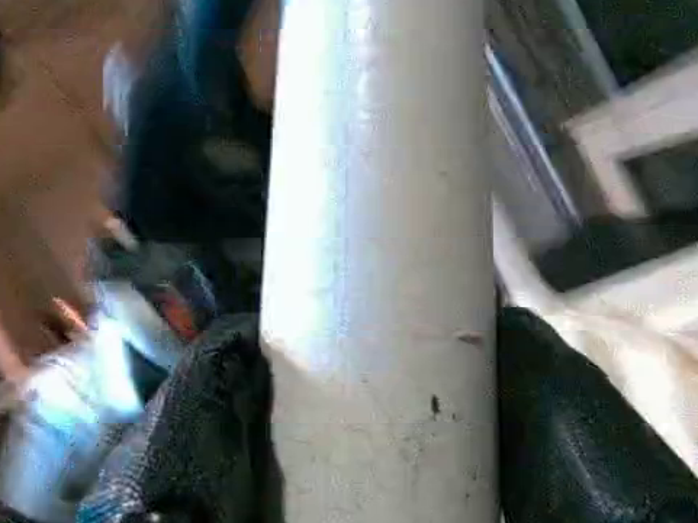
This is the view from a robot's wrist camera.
[request] Give the pixel coordinates of a white tube leg.
[reply] (375, 226)
[request] distance the point at (376, 148) and the point at (404, 103)
(Unit: mm) A rough figure will do. Don't use digits.
[reply] nine millimetres
